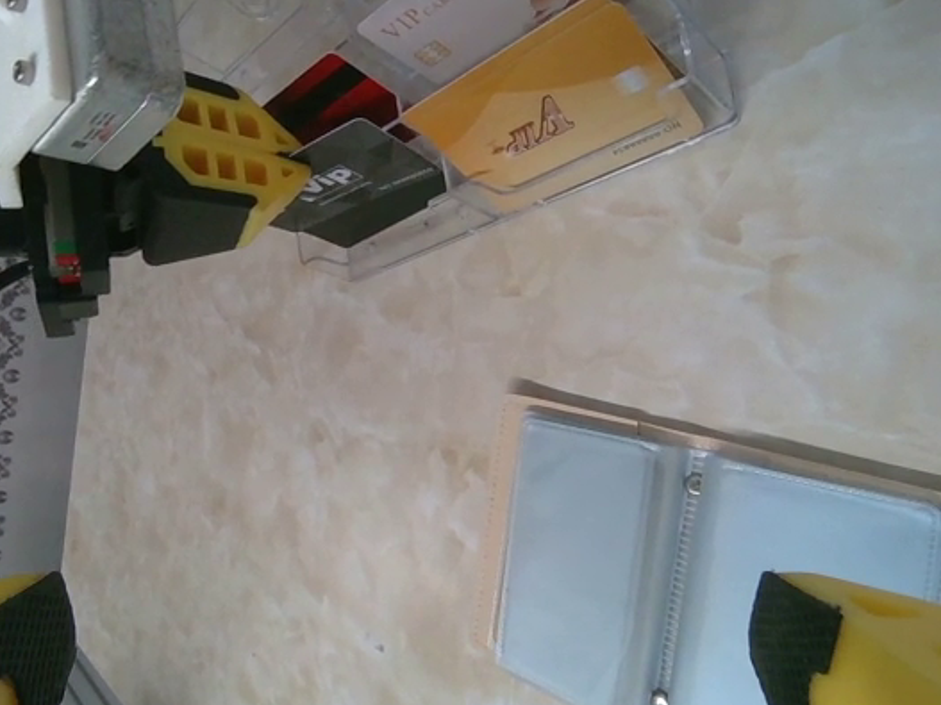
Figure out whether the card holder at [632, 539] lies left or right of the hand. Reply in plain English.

I'd say right.

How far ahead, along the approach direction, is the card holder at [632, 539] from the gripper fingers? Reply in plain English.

11.0 cm more.

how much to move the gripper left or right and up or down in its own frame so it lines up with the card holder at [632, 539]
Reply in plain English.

Move 7.3 cm to the right and 8.6 cm down.

